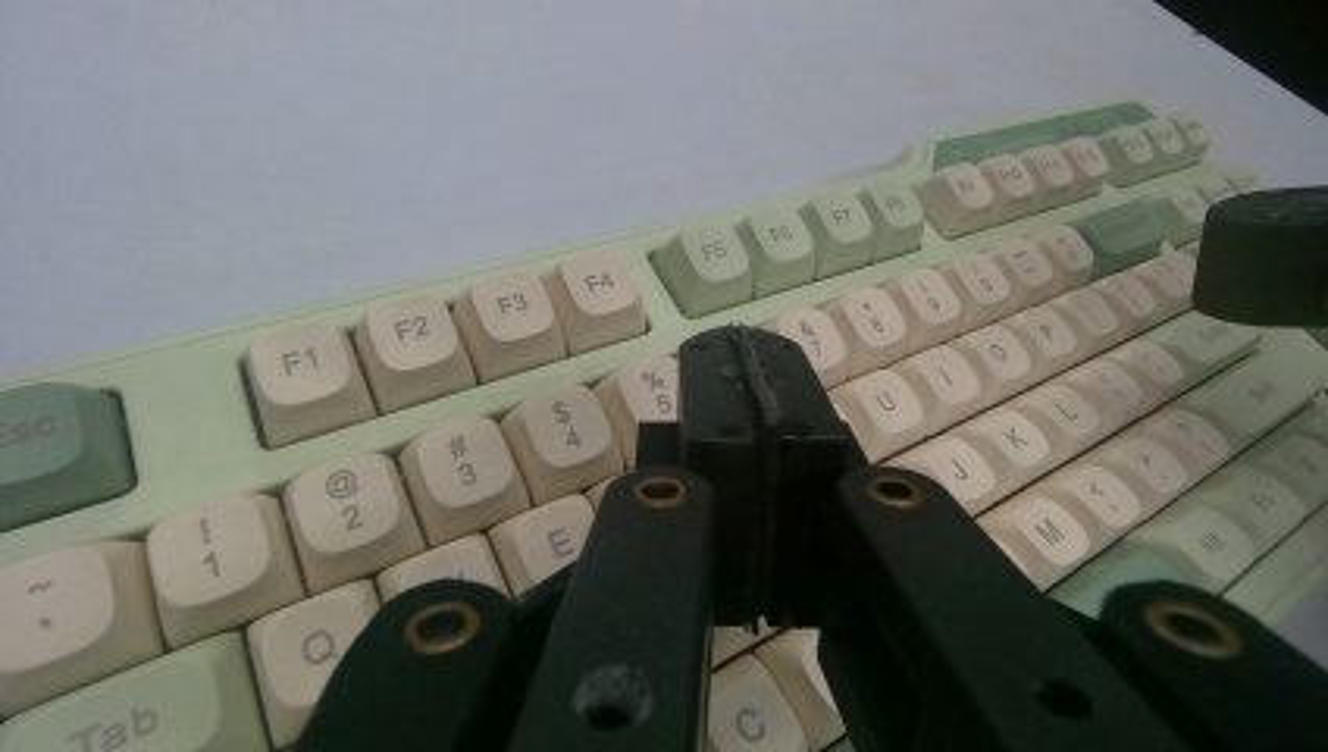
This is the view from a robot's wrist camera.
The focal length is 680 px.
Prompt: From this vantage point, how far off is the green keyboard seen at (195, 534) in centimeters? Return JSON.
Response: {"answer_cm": 9.8}

